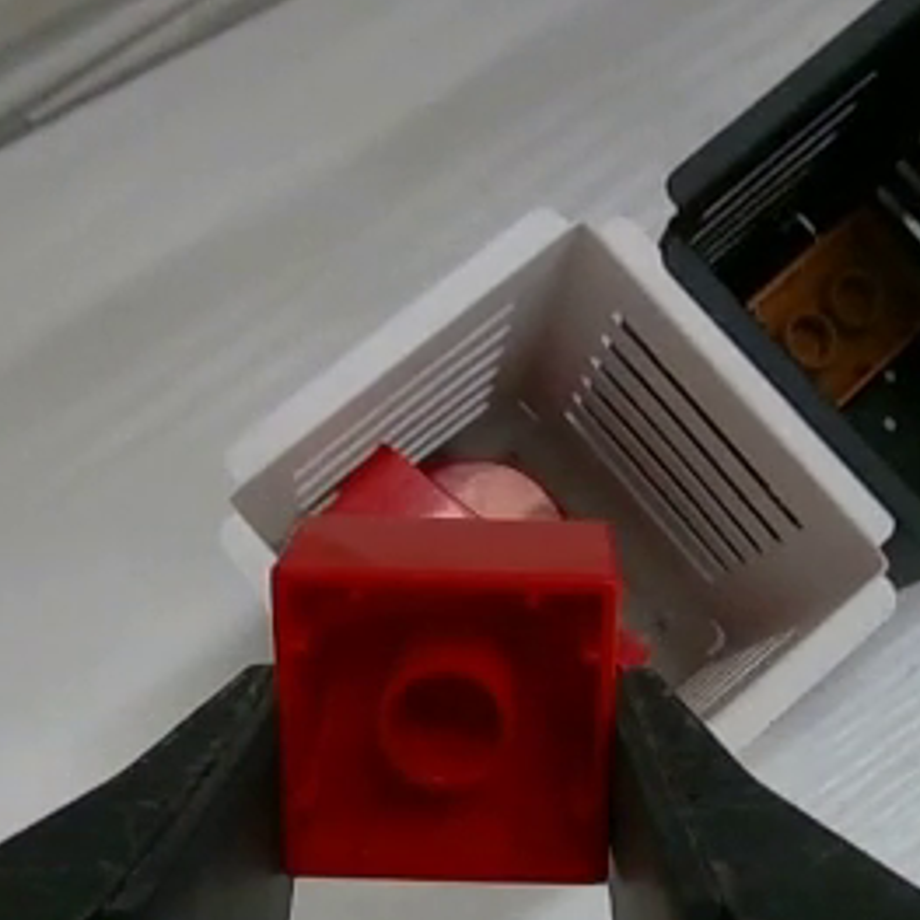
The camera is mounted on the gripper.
the orange brick located at (848, 299) depth estimate: 31.4 cm.
the held red brick located at (446, 718) width, estimated: 3.2 cm.
